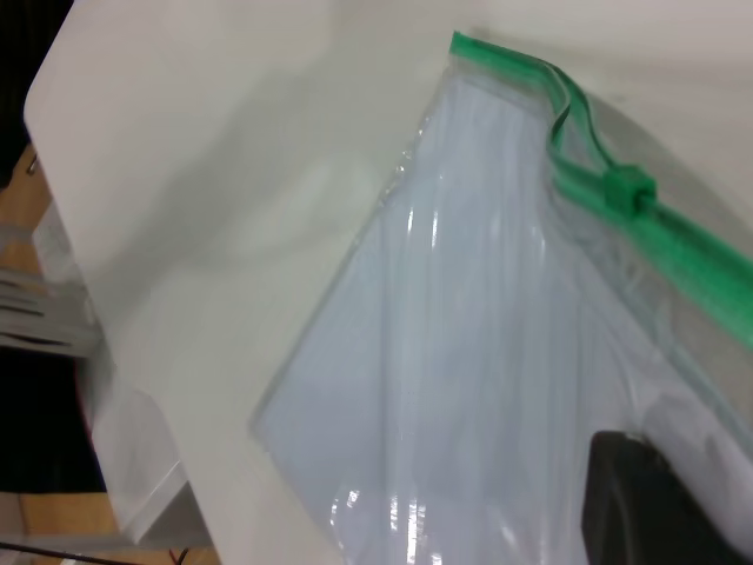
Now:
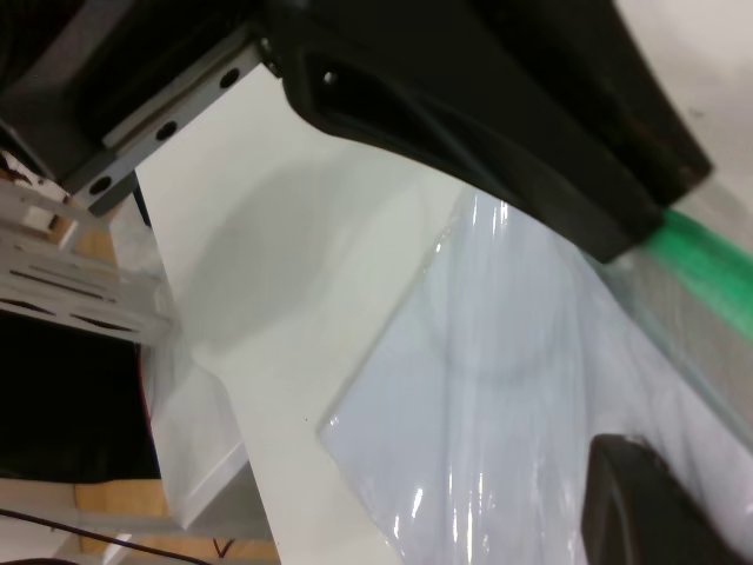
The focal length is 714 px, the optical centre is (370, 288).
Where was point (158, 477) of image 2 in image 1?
[103, 490]
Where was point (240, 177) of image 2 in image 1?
[156, 179]
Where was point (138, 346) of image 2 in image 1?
[72, 360]
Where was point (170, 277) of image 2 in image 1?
[90, 289]
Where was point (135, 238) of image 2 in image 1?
[60, 247]
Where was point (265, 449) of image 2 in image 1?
[202, 464]
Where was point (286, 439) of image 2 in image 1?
[223, 453]
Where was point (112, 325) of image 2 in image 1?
[42, 340]
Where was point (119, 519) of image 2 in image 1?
[66, 541]
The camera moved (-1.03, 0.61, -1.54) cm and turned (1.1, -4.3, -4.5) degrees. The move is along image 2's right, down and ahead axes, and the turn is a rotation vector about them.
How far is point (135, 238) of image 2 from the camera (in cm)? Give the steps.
In image 1: (60, 247)
Lens distortion: small
Without the rotation = (60, 247) rotated by (-1.1, 4.3, 4.5) degrees = (126, 240)
Shift in x = 126 - 135 = -9 px, too small to triangulate
Depth by eye ~ 138.8 cm
